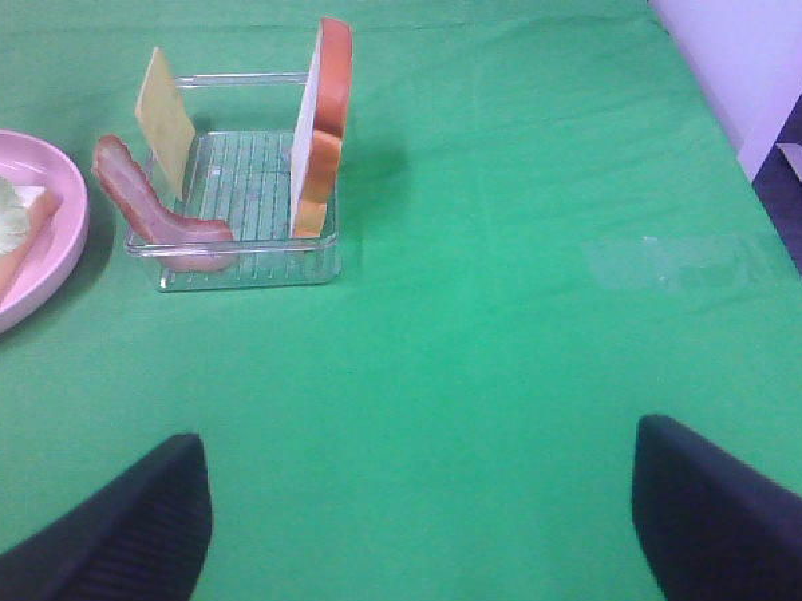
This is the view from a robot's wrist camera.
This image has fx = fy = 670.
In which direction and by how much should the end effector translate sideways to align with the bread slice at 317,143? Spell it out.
two inches to the left
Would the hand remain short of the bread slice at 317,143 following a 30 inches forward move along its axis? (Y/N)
N
